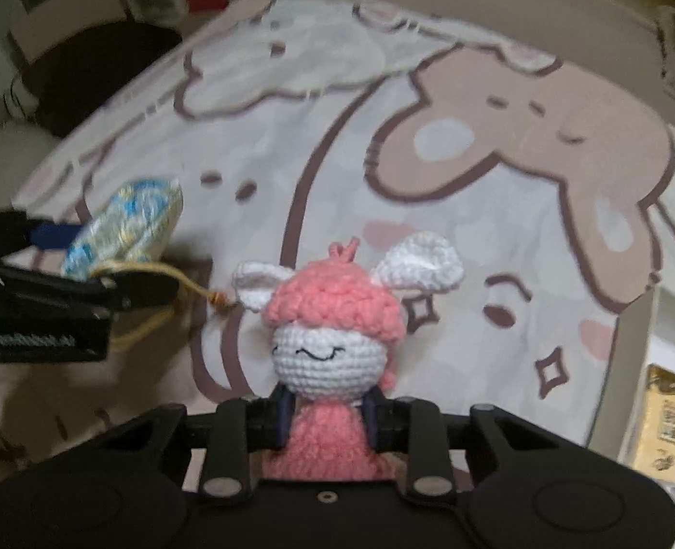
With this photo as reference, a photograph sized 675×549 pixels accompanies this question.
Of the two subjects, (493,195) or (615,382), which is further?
(493,195)

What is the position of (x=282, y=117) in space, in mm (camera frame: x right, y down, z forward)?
(-53, -154, 326)

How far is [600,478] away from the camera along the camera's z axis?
46 millimetres

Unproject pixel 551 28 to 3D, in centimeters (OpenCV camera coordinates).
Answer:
(37.8, -44.1, 44.0)

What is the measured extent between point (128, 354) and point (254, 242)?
0.12m

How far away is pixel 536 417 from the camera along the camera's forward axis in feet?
0.61

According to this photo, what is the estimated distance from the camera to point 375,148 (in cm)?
29.3

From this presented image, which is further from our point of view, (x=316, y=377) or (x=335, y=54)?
(x=335, y=54)

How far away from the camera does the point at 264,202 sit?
0.28 metres

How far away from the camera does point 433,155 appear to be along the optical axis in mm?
287

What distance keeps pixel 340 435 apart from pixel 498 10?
694 millimetres

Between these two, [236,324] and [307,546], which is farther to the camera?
[236,324]

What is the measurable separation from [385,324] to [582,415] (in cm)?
17.5

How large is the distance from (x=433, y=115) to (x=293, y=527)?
0.34 metres

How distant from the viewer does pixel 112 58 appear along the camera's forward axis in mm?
782

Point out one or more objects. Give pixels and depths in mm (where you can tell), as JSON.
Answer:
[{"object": "pink crochet doll", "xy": [333, 337], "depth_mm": 115}, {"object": "yellow packet", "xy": [666, 419]}]

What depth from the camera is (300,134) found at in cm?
31.1

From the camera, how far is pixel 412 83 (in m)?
0.34
